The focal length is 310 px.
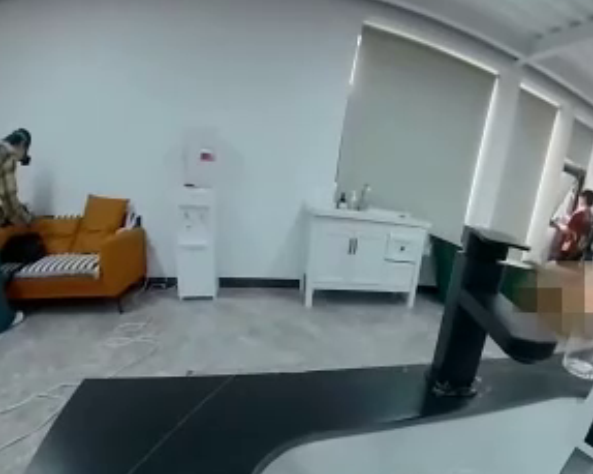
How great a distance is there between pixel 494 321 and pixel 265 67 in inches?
115.61

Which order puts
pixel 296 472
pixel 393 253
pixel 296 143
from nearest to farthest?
pixel 296 472 < pixel 393 253 < pixel 296 143

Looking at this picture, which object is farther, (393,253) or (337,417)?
(393,253)

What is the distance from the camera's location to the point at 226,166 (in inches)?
110.49

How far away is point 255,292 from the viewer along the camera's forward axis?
2782mm

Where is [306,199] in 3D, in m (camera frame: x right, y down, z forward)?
(0.086, -0.325, 2.897)

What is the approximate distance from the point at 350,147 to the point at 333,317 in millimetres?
1552

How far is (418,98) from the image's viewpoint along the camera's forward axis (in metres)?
2.907

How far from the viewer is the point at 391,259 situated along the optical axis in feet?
8.343

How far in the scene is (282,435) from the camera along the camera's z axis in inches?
9.10

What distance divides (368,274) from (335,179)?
952 millimetres

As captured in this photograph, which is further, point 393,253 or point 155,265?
point 155,265

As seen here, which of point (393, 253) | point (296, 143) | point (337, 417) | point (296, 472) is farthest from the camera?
point (296, 143)

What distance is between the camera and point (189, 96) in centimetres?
268.8

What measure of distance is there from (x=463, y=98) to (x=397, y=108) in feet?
2.460

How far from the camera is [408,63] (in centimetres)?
283.9

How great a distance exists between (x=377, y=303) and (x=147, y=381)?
2556mm

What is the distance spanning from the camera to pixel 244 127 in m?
2.768

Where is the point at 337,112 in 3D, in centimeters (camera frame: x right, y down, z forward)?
(30.8, -108.7, 281.0)

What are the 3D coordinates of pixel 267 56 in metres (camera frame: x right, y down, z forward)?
(-0.311, -1.481, 2.686)

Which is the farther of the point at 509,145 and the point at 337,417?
the point at 509,145

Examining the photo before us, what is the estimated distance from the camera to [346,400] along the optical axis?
27.4 centimetres

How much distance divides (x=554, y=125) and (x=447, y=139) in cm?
156.0
